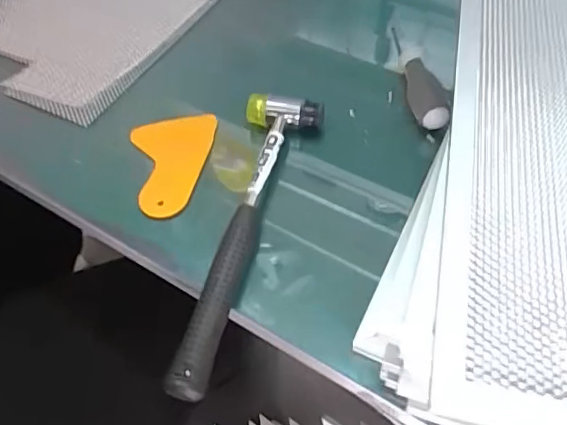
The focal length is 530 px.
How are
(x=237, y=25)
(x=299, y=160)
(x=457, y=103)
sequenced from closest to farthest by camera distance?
(x=457, y=103)
(x=237, y=25)
(x=299, y=160)

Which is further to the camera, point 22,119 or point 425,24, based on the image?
point 425,24

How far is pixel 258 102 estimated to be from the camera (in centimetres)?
42.7

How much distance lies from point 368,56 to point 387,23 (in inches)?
5.61

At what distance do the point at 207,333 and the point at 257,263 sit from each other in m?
0.521

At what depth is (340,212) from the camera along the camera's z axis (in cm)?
101.5

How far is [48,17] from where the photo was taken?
0.708 metres

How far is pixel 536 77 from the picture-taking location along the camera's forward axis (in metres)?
0.417

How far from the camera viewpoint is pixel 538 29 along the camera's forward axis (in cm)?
38.4

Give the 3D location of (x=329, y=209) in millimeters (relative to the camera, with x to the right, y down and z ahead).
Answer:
(87, -5, 1004)

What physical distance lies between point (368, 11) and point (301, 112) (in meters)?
0.825

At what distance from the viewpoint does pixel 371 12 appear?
3.776 feet

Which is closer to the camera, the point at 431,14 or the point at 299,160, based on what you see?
the point at 299,160

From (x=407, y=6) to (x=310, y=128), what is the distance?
80.8 centimetres

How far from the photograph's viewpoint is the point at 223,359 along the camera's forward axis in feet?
2.071

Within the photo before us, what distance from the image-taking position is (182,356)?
1.025ft

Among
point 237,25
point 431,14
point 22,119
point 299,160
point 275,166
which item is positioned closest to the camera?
point 275,166

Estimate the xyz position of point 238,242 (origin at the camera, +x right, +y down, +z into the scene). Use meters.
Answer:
(-0.031, 0.021, 0.363)

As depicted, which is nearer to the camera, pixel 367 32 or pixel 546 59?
pixel 546 59

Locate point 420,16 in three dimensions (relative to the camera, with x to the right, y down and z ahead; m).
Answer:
(0.294, -0.422, 1.142)

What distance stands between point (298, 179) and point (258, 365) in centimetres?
43.8

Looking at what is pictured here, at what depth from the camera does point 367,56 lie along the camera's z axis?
1.315m
